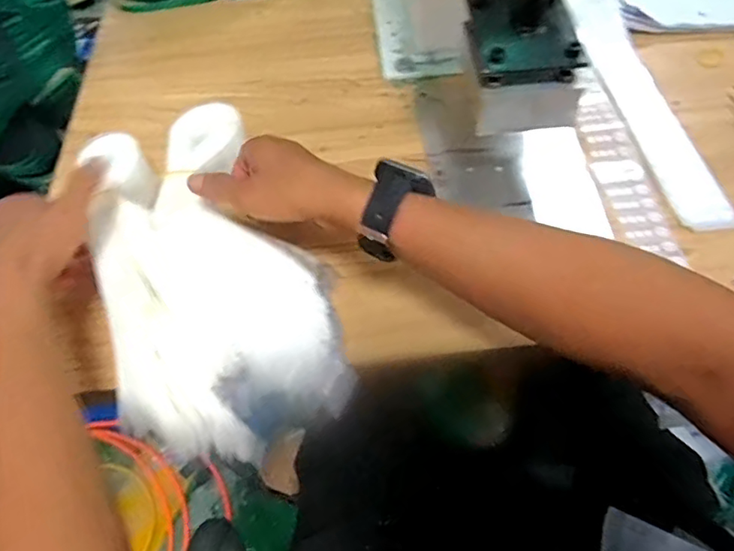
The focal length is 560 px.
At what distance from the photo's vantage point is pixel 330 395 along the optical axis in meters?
0.403

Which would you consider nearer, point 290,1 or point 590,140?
point 590,140

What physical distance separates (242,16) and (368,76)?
0.714ft

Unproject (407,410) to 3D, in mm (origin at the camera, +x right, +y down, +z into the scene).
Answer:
(40, 133, 549)

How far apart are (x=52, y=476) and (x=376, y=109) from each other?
0.446 m

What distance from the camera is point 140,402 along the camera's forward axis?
0.379 m

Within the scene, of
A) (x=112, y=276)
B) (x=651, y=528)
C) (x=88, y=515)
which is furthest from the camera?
(x=651, y=528)

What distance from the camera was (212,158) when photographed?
1.661 feet

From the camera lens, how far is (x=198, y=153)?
0.503 metres

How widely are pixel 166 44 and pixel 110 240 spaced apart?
1.162ft

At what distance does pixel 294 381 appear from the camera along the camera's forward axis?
0.406 m

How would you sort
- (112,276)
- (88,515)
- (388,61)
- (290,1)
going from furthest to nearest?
(290,1)
(388,61)
(112,276)
(88,515)

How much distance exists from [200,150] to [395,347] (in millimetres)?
248

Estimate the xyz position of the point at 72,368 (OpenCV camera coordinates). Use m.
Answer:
(-0.233, 0.073, 0.443)

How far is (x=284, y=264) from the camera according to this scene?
43.8cm

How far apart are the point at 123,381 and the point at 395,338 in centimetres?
21.1

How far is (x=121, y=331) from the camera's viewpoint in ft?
1.345

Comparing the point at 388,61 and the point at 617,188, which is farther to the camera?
the point at 388,61

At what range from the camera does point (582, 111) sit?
22.41 inches

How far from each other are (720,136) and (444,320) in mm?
335

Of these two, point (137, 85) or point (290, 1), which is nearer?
point (137, 85)

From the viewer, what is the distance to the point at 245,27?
703mm

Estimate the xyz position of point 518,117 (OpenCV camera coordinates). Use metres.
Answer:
(0.120, -0.125, 0.444)
